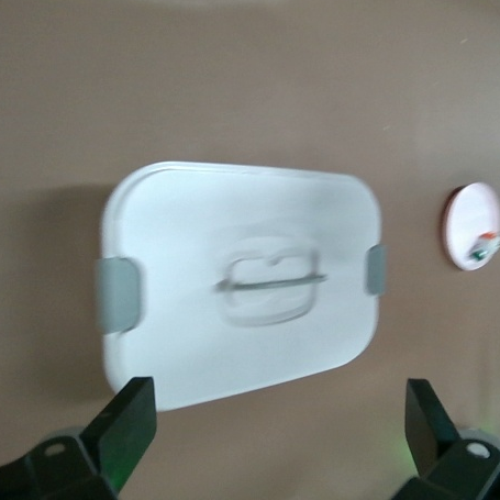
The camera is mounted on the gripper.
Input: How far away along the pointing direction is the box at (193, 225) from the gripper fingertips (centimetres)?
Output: 24.6 centimetres
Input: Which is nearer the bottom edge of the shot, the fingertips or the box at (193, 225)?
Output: the fingertips
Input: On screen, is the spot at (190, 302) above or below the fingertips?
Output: above
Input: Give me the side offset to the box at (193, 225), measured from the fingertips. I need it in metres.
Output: left by 0.097 metres
